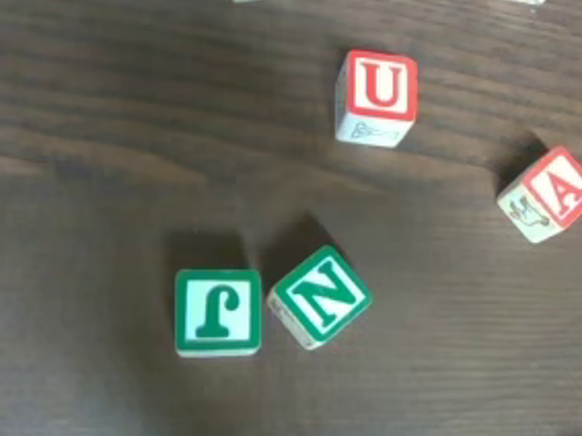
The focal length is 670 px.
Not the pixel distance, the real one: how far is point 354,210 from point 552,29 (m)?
0.153 metres
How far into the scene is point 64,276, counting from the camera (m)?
0.283 metres
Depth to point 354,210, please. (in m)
0.304 metres
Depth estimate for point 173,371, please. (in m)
0.278 metres
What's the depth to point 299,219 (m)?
0.301 metres
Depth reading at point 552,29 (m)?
0.344 metres
